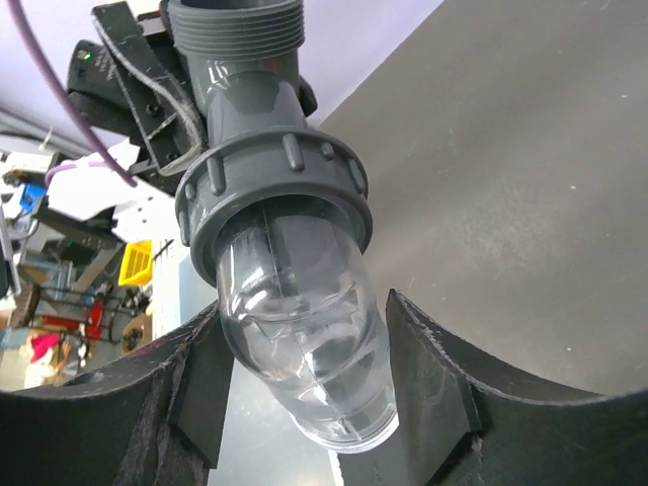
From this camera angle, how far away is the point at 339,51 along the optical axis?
0.719 m

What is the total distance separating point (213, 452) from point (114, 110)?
0.969 feet

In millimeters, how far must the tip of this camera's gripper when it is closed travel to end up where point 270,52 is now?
101

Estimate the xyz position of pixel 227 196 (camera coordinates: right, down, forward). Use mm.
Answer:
(-31, -16, 126)

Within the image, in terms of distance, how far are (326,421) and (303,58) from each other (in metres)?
0.703

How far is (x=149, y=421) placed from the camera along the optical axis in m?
0.067

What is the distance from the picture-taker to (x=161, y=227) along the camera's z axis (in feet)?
1.808

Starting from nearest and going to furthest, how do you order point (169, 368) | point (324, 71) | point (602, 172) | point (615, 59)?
point (169, 368), point (602, 172), point (615, 59), point (324, 71)

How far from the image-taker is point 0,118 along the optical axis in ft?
2.289

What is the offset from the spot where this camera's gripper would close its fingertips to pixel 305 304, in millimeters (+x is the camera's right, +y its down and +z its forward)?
(-2, -3, -31)

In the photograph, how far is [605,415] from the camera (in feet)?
0.131

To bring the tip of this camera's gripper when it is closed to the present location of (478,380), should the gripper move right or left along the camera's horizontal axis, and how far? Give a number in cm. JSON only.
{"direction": "right", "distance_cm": 3.2}

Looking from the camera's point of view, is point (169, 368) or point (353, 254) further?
point (353, 254)

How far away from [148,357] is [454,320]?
43.1 centimetres

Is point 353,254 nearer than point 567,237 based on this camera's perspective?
Yes

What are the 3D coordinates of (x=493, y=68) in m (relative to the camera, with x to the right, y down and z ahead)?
(0.231, -0.242, 0.535)

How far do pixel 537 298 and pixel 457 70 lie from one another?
355mm

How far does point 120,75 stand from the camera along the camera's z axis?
0.234m

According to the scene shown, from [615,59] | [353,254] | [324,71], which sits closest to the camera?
[353,254]

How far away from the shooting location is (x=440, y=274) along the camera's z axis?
1.626ft

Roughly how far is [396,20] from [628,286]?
571mm

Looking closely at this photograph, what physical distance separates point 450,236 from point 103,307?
3.449 m

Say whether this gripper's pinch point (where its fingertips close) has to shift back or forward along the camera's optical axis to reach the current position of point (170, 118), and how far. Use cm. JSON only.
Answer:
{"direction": "forward", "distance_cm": 7.7}

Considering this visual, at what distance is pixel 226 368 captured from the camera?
124 millimetres

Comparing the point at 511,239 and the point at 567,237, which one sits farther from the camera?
the point at 511,239

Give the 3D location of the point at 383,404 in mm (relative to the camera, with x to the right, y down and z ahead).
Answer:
(21, 56, 141)

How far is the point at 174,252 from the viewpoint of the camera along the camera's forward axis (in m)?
1.029
